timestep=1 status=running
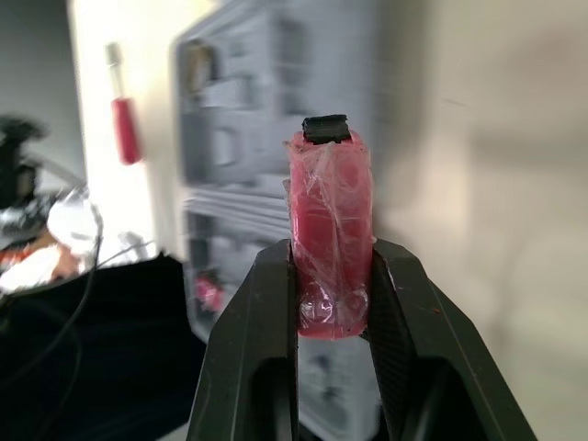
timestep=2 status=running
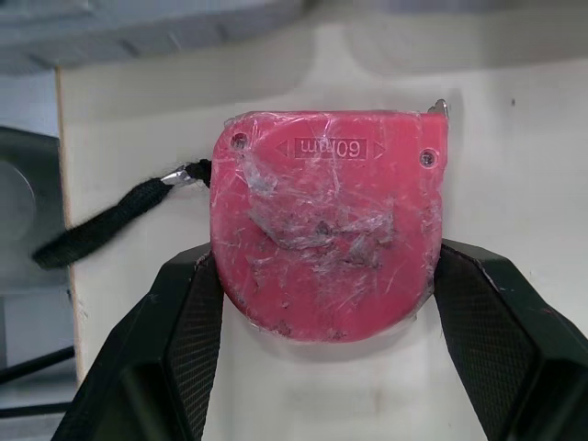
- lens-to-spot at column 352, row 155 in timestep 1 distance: 3.0 inches
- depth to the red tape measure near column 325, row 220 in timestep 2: 3.3 inches
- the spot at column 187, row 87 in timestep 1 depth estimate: 11.6 inches
